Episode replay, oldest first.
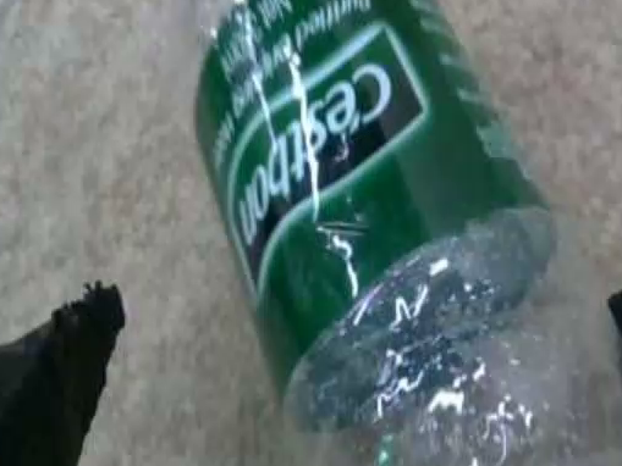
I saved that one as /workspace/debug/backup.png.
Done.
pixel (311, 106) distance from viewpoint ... 97 mm
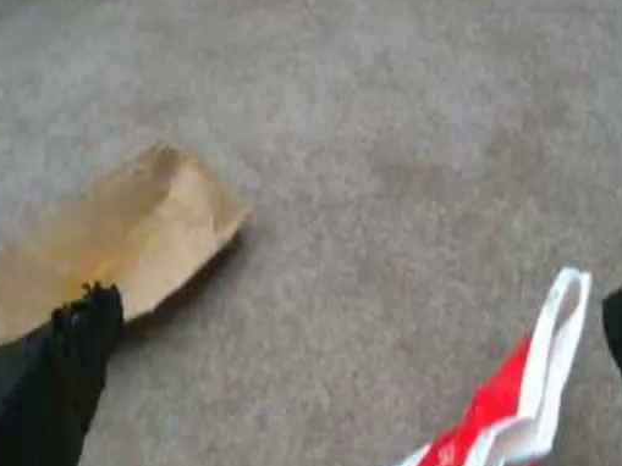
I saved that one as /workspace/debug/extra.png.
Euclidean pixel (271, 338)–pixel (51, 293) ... 129 mm
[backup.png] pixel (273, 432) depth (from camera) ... 145 mm
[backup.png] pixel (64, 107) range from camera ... 212 mm
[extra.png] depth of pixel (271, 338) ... 361 mm
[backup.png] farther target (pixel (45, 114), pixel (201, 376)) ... Pixel (45, 114)
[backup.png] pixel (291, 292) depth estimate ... 95 mm
